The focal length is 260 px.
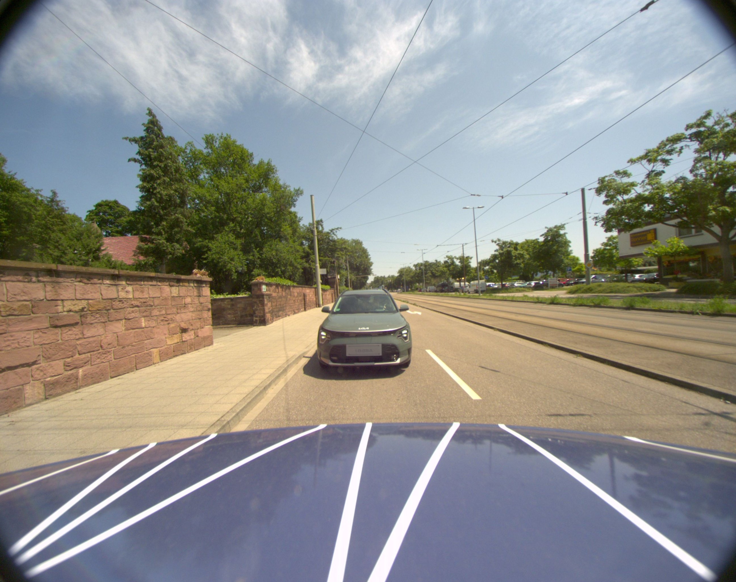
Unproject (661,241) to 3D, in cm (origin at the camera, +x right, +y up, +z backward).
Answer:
(2842, 503, -2515)

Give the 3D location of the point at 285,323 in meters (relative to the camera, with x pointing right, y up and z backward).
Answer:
(-4.35, -1.55, -13.34)

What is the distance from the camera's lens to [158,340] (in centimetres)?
566

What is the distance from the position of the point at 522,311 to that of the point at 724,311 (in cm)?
656

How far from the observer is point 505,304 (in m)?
18.9

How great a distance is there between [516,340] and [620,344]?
2265mm

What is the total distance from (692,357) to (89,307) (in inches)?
437

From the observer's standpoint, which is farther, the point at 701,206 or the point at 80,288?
the point at 701,206

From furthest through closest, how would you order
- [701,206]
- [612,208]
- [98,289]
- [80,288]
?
1. [612,208]
2. [701,206]
3. [98,289]
4. [80,288]

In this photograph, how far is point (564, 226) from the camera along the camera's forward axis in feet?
126

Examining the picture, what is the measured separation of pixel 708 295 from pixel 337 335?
24.3m

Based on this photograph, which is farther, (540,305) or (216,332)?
(540,305)

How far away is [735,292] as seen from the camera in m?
14.8

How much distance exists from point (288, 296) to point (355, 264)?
5909 cm

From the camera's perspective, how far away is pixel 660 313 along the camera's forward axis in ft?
32.6

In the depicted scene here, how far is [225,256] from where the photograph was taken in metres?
22.6

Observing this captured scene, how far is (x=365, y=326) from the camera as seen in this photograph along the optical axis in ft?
16.2

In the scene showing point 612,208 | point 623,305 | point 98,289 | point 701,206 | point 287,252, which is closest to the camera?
point 98,289

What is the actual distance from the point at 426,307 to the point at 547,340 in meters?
13.5

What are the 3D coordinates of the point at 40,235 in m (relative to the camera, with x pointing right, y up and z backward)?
(-33.14, 5.89, -26.03)

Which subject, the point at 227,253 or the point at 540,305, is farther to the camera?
the point at 227,253

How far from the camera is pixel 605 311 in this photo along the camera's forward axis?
12.0 metres

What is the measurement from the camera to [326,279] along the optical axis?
42583 millimetres
